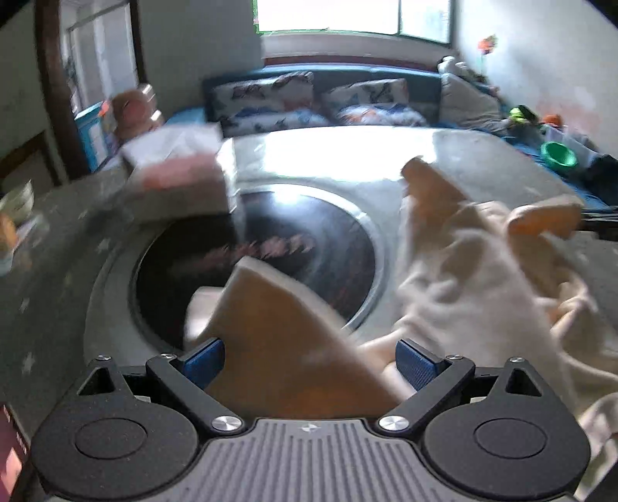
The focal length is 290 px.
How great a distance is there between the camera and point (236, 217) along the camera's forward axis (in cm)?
29.7

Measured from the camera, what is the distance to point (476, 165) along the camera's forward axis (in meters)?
0.408

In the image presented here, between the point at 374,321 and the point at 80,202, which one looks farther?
the point at 80,202

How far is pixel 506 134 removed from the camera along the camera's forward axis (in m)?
1.599

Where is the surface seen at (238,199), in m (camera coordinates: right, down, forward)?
(-0.087, -0.086, 0.325)

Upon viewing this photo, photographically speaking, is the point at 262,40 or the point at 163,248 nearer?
the point at 163,248

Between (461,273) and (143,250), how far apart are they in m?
0.298

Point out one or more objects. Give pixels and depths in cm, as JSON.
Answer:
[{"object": "cream garment", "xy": [483, 278], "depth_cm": 18.7}]

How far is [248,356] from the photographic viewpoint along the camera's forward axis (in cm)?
13.7

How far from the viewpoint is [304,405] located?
0.439 feet

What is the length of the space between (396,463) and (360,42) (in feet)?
9.431

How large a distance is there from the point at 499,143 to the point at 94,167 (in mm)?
3258

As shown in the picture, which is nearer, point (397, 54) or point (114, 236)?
point (114, 236)

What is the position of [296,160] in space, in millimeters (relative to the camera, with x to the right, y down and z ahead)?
(-23, -163, 397)

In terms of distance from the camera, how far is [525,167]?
0.431 m

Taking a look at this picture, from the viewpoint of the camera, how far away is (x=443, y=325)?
0.180 m

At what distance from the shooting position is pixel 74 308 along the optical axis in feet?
0.669

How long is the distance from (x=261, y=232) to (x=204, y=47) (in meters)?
1.840
